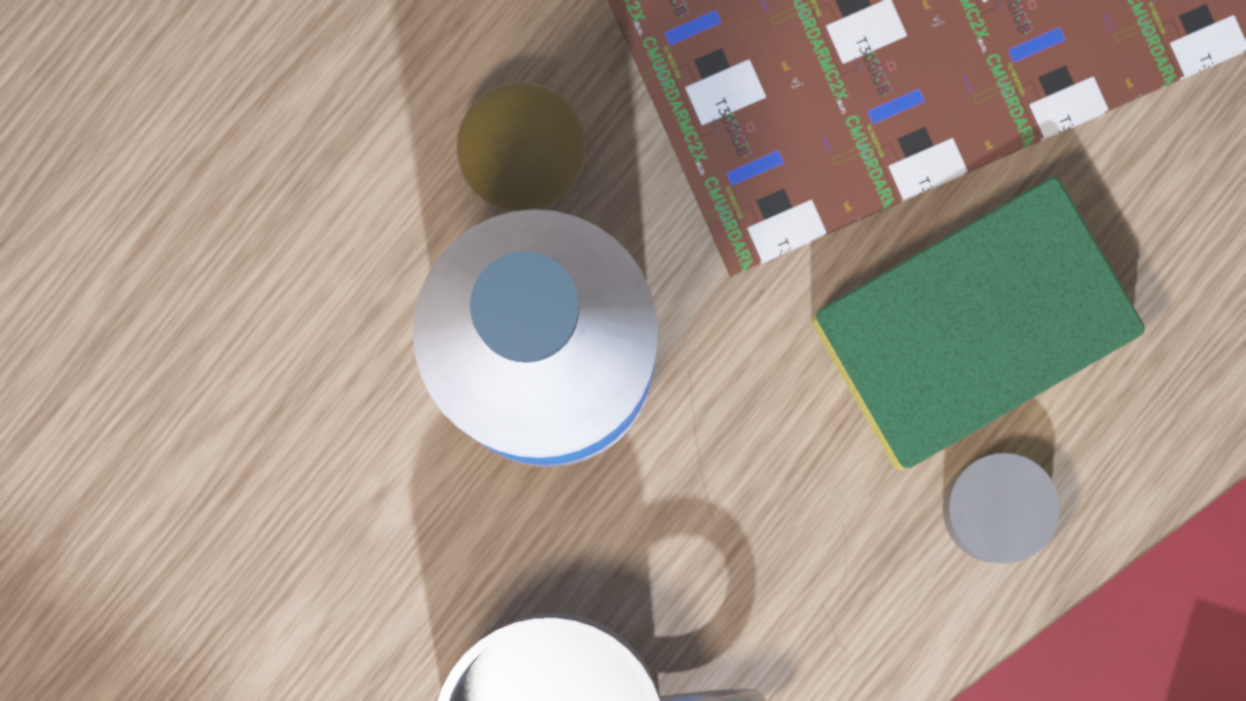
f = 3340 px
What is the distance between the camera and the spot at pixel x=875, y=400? 46.7 inches.
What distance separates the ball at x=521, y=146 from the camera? 46.4 inches.
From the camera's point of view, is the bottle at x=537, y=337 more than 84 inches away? No.
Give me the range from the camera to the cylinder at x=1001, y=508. 46.9 inches.
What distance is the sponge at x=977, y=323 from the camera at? 46.7 inches.
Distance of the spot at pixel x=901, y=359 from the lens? 46.7 inches.
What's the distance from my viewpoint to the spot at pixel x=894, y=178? 47.8 inches.
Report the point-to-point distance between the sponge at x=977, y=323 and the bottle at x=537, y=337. 12.1 inches.
